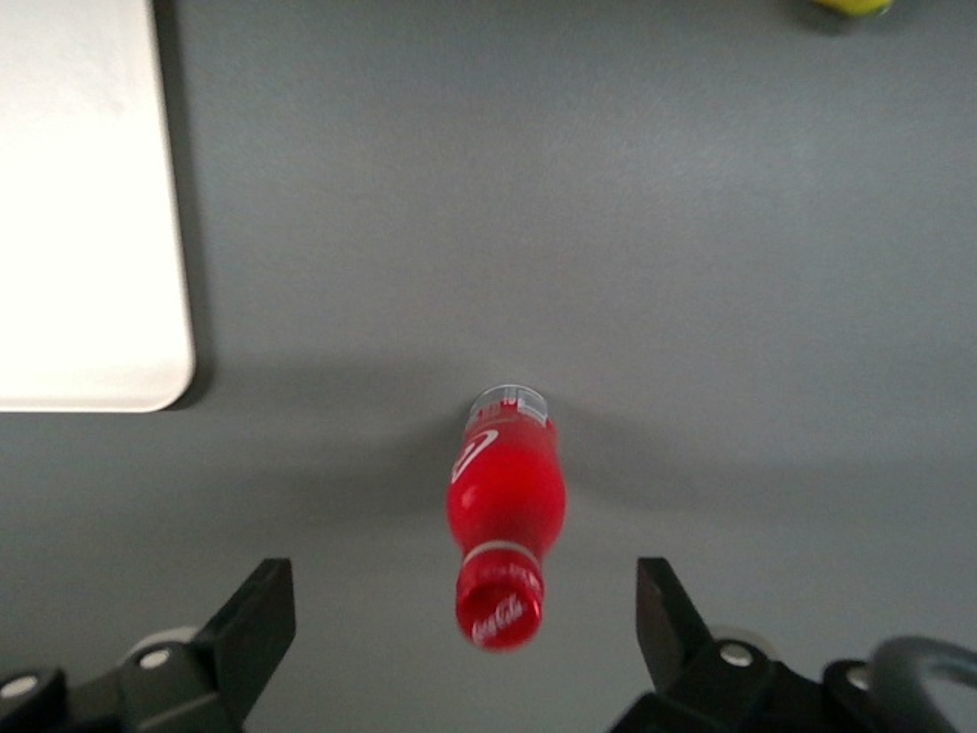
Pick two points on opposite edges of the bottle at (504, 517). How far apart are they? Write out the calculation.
Physical span ≈ 4.6 cm
Opposite edges: (449, 517), (564, 517)
Span in the image = 564 - 449 = 115 px
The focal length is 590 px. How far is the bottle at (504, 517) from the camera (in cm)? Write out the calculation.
Depth = focal length * physical span / span in the image = 590 * 4.6 / 115 = 23.6 cm
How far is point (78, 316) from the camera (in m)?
0.342
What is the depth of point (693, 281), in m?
0.331
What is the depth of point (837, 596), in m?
0.372
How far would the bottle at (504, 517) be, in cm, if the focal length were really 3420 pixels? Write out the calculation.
Depth = focal length * physical span / span in the image = 3420 * 4.6 / 115 = 136.8 cm
